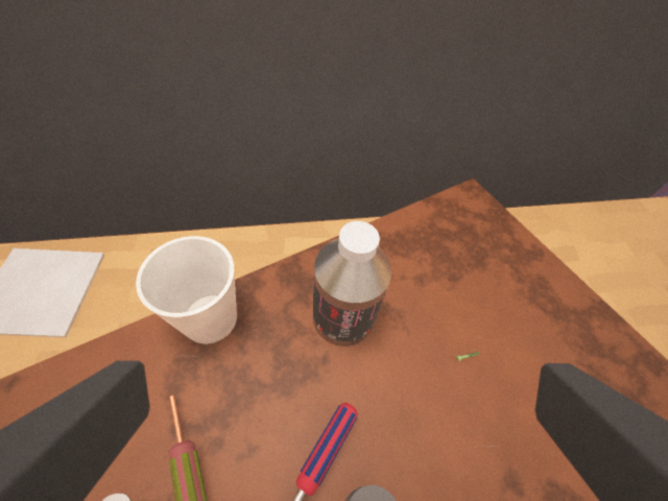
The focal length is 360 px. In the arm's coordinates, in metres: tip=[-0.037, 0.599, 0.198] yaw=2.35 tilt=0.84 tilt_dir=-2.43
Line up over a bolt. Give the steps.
Bolt: pixel (466, 356)
Going straight down, the gripper lands at: (317, 461)
Error right in the picture ≈ 0.149 m
Error up in the picture ≈ 0.096 m
Picture right, in the arm's axes = (cos(yaw), sin(yaw)) = (cos(2.35), sin(2.35)) = (-0.703, 0.711)
Picture up, in the arm's axes = (-sin(yaw), cos(yaw)) = (-0.711, -0.703)
Move = error right × picture right + error up × picture up = 0.149 × (-0.703, 0.711) + 0.096 × (-0.711, -0.703) = (-0.173, 0.038) m
Goal = tip + move = (-0.037, 0.599) + (-0.173, 0.038) = (-0.210, 0.637) m
Length of the move = √((-0.173)² + 0.038²) = 0.177 m
Already lined up (within 0.02 m)? 0.177 ≥ 0.02, so no
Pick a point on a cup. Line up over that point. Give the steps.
Cup: pixel (191, 287)
Going straight down, the gripper lands at: (317, 461)
Error right in the picture ≈ -0.135 m
Error up in the picture ≈ 0.151 m
Picture right, in the arm's axes = (cos(yaw), sin(yaw)) = (cos(2.35), sin(2.35)) = (-0.703, 0.711)
Picture up, in the arm's axes = (-sin(yaw), cos(yaw)) = (-0.711, -0.703)
Move = error right × picture right + error up × picture up = -0.135 × (-0.703, 0.711) + 0.151 × (-0.711, -0.703) = (-0.012, -0.202) m
Goal = tip + move = (-0.037, 0.599) + (-0.012, -0.202) = (-0.049, 0.397) m
Length of the move = √((-0.012)² + (-0.202)²) = 0.202 m
Already lined up (within 0.02 m)? 0.202 ≥ 0.02, so no
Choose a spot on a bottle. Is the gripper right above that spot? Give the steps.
Bottle: pixel (350, 285)
Going straight down, the gripper lands at: (317, 461)
Error right in the picture ≈ 0.019 m
Error up in the picture ≈ 0.113 m
Picture right, in the arm's axes = (cos(yaw), sin(yaw)) = (cos(2.35), sin(2.35)) = (-0.703, 0.711)
Picture up, in the arm's axes = (-sin(yaw), cos(yaw)) = (-0.711, -0.703)
Move = error right × picture right + error up × picture up = 0.019 × (-0.703, 0.711) + 0.113 × (-0.711, -0.703) = (-0.094, -0.066) m
Goal = tip + move = (-0.037, 0.599) + (-0.094, -0.066) = (-0.131, 0.533) m
Length of the move = √((-0.094)² + (-0.066)²) = 0.115 m
Lined up (within 0.02 m)? 0.115 ≥ 0.02, so no
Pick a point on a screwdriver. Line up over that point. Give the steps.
Screwdriver: pixel (326, 451)
Going straight down, the gripper lands at: (317, 461)
Error right in the picture ≈ 0.006 m
Error up in the picture ≈ 0.008 m
Picture right, in the arm's axes = (cos(yaw), sin(yaw)) = (cos(2.35), sin(2.35)) = (-0.703, 0.711)
Picture up, in the arm's axes = (-sin(yaw), cos(yaw)) = (-0.711, -0.703)
Move = error right × picture right + error up × picture up = 0.006 × (-0.703, 0.711) + 0.008 × (-0.711, -0.703) = (-0.010, -0.001) m
Goal = tip + move = (-0.037, 0.599) + (-0.010, -0.001) = (-0.047, 0.598) m
Length of the move = √((-0.010)² + (-0.001)²) = 0.010 m
Already lined up (within 0.02 m)? 0.010 < 0.02, so yes
